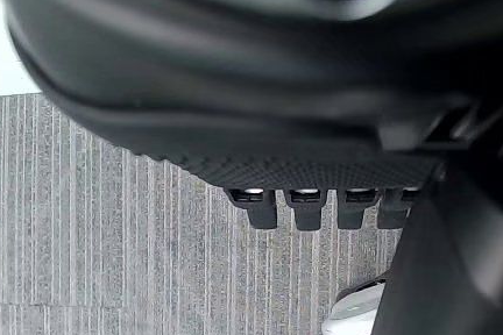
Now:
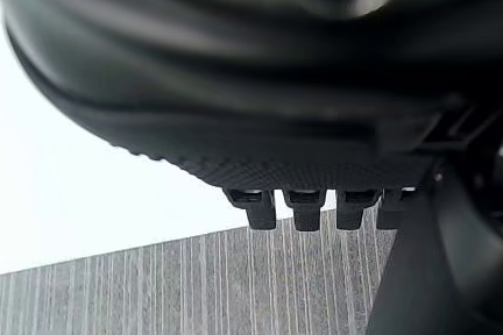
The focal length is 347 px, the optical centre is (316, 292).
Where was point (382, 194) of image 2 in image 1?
on the gripper
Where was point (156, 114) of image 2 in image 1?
on the gripper
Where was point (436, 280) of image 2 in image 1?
on the gripper
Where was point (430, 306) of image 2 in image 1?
on the gripper
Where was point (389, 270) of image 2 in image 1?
on the gripper
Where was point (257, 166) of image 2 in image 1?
on the gripper
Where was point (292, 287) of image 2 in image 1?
hidden
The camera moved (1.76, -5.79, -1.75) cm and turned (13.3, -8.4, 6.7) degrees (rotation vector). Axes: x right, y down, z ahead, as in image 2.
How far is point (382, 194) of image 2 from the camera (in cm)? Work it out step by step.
Same point in image 1: it moves with the camera, so can't triangulate
Depth by eye ≈ 10.8 cm
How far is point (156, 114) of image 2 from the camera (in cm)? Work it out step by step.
Same point in image 1: it moves with the camera, so can't triangulate
Depth by eye ≈ 5.3 cm
